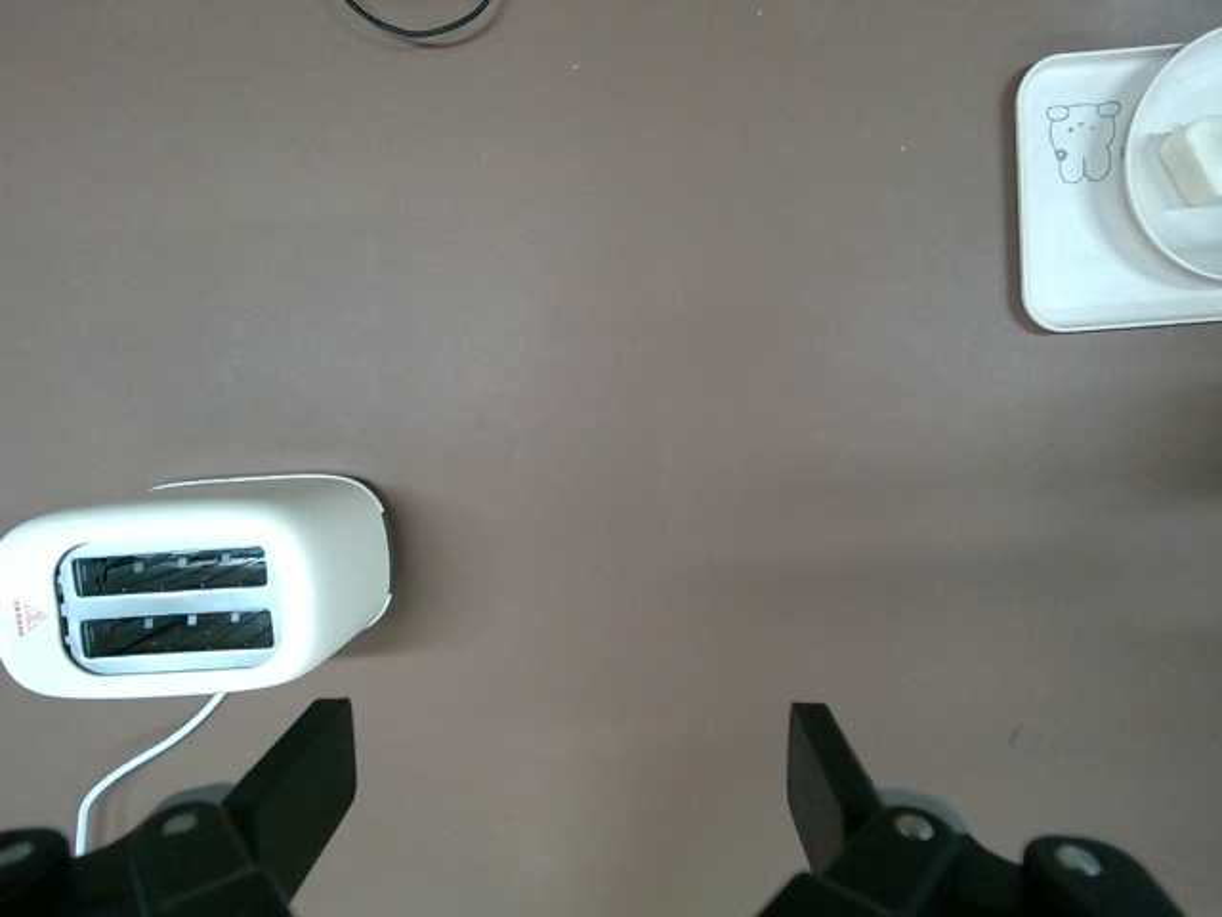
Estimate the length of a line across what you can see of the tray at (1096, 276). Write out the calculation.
True size ≈ 22.2 cm
Edges: (1104, 52), (1124, 327)
Apparent size = √((1124 - 1104)² + (327 - 52)²) = 276 px
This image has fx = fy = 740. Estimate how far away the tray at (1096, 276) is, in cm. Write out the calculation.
Distance = focal length · true size / apparent size = 740 · 22.2 / 276 = 59.5 cm
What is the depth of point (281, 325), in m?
0.623
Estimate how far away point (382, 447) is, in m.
0.630
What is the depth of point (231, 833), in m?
0.105
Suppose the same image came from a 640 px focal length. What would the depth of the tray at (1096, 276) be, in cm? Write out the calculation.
Distance = focal length · true size / apparent size = 640 · 22.2 / 276 = 51.5 cm
